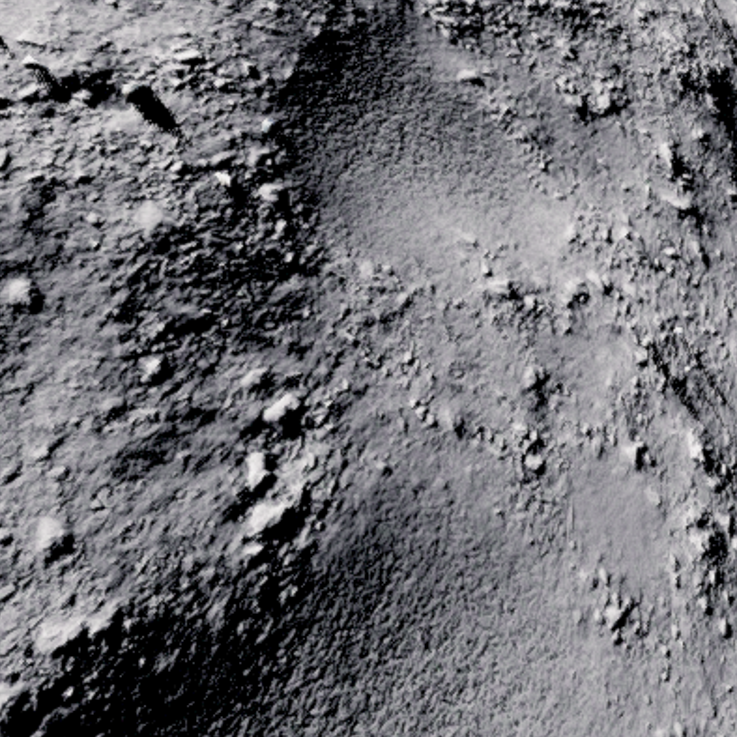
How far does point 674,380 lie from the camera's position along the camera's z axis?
1.79 metres

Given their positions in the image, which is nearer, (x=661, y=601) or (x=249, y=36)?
(x=661, y=601)

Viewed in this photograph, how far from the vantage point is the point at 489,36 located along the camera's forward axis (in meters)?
2.12

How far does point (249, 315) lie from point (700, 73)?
9.29ft

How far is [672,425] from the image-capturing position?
1.70m

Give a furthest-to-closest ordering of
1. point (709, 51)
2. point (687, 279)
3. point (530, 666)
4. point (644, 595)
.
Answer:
1. point (709, 51)
2. point (687, 279)
3. point (644, 595)
4. point (530, 666)

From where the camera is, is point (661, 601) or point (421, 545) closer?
point (421, 545)

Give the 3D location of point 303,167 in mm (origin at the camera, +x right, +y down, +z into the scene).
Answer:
(-149, -487, 1493)

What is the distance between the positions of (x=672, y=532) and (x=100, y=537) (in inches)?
53.5

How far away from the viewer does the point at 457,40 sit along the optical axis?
202 centimetres

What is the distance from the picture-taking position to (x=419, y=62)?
188 cm

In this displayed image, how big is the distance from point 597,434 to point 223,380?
0.98m

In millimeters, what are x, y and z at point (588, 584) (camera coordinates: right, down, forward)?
(515, 505, 1337)

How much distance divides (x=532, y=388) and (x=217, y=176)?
2.95 feet

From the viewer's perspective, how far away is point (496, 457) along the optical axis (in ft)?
4.52

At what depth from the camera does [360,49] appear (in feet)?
5.82

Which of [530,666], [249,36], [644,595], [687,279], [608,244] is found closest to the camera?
[530,666]

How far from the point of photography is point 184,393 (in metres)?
1.15

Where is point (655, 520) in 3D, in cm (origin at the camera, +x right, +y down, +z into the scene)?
(77, 41, 151)

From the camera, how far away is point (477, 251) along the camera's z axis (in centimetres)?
164

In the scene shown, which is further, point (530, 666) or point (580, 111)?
point (580, 111)

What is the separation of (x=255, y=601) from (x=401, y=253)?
0.88 m

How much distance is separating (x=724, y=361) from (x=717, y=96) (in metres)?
1.69
